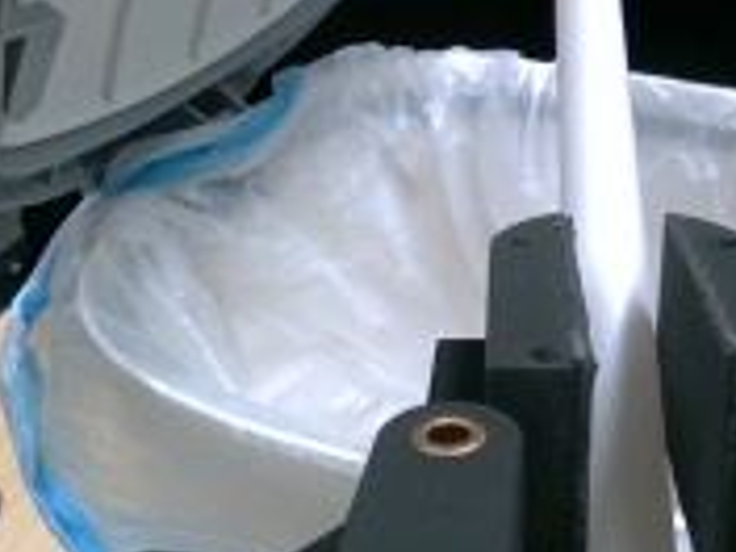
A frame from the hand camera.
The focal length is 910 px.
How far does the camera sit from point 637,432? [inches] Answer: roughly 3.5 in
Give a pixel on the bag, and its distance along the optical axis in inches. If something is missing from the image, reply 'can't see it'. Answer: 273,294, 10.4 in
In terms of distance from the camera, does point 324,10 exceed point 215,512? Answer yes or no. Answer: yes
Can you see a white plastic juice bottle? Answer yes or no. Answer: no
